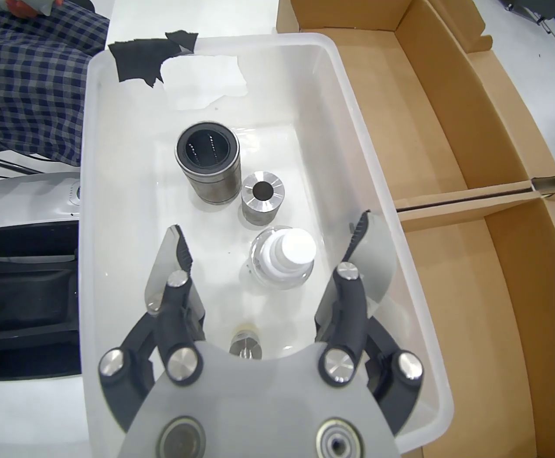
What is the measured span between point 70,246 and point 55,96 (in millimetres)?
370

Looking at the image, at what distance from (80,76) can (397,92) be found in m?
0.489

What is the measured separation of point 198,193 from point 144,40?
125 millimetres

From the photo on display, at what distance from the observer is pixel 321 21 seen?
0.913 feet

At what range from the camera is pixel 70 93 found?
28.7cm

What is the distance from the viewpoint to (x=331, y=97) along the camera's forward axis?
0.170 m

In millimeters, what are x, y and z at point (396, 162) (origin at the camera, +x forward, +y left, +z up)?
(255, -147, 82)

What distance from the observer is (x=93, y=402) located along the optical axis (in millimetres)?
95

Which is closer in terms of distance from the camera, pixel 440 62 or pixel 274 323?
pixel 274 323

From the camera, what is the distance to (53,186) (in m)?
0.412

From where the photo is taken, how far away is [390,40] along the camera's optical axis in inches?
11.97

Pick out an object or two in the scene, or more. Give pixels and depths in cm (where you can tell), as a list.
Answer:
- larger dark cylindrical bearing [208, 167]
- small metal bush [263, 197]: 18.1 cm
- clear plastic bin [340, 145]

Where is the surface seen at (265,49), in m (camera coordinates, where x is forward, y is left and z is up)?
(0.161, 0.010, 0.149)

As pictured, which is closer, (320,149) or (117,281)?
(117,281)

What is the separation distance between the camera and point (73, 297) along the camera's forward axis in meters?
0.448

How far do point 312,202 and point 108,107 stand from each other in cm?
20.4

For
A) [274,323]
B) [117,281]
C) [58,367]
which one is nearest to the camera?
[117,281]

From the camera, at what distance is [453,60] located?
0.795ft
